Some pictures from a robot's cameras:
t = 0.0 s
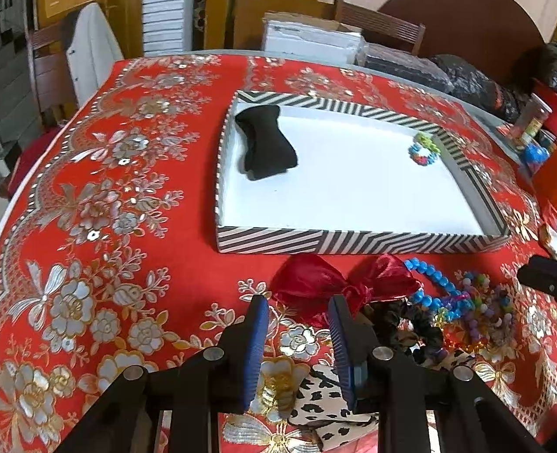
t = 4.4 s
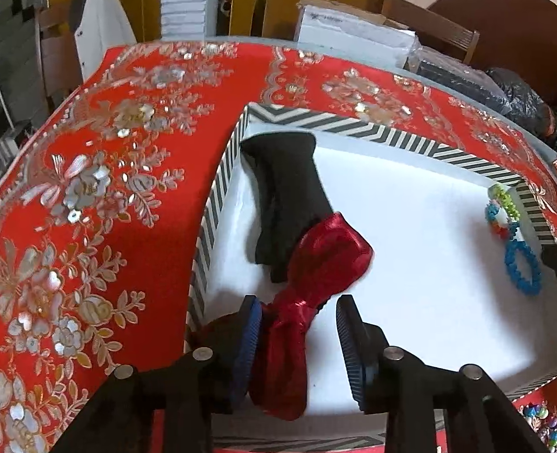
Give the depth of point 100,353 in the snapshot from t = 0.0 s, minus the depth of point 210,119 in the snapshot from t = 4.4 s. -10 centimetres
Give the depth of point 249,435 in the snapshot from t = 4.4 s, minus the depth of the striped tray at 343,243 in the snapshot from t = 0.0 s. -11 centimetres
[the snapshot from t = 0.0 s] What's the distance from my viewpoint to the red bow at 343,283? 19 centimetres
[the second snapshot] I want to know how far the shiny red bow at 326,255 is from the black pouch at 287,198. 5 centimetres
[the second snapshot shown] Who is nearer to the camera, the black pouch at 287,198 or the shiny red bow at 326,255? The shiny red bow
